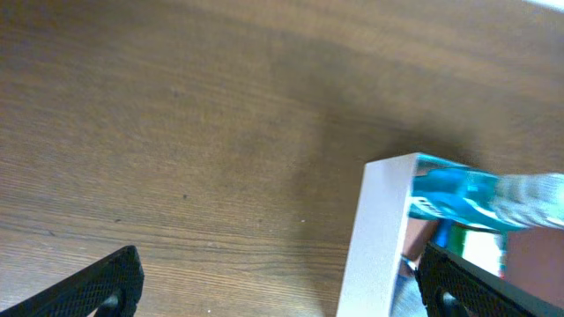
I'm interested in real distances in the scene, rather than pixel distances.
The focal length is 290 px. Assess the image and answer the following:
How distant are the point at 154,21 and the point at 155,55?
39 mm

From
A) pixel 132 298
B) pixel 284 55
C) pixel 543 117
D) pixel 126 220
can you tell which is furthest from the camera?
pixel 543 117

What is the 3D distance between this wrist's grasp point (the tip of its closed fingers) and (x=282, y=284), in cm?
22.8

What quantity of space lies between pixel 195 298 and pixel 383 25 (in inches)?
15.22

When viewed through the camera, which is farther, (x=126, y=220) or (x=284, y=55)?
(x=284, y=55)

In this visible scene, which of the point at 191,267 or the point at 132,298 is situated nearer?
the point at 132,298

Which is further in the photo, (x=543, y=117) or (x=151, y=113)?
(x=543, y=117)

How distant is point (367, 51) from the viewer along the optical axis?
0.35 meters

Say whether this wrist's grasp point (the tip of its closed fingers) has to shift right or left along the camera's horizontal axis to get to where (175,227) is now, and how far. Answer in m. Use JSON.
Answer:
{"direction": "left", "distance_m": 0.108}

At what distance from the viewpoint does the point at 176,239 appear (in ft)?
0.95

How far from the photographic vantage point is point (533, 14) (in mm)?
410

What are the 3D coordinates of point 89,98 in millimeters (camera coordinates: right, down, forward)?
(-199, -63, 292)

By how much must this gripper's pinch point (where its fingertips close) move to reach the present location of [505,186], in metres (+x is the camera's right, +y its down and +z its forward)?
(0.144, -0.016, 0.087)

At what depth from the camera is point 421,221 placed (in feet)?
1.10

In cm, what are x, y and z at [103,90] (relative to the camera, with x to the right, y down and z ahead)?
(-18.6, -7.1, 29.5)

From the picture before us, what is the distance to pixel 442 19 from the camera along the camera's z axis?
38.1cm

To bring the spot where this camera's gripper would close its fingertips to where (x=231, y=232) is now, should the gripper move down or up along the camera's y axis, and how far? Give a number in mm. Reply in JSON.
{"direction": "down", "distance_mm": 43}

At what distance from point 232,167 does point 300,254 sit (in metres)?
0.12

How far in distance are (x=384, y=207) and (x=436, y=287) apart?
19.4 cm

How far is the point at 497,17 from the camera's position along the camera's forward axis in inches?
15.68

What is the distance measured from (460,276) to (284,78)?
0.29 m

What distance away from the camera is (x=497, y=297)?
0.06 metres

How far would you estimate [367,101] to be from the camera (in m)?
0.35

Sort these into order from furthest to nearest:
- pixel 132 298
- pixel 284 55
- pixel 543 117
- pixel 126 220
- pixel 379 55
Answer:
pixel 543 117
pixel 379 55
pixel 284 55
pixel 126 220
pixel 132 298

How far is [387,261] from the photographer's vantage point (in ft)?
0.82

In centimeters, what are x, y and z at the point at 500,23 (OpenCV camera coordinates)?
(30.5, -19.1, 39.8)

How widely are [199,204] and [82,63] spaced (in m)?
0.19
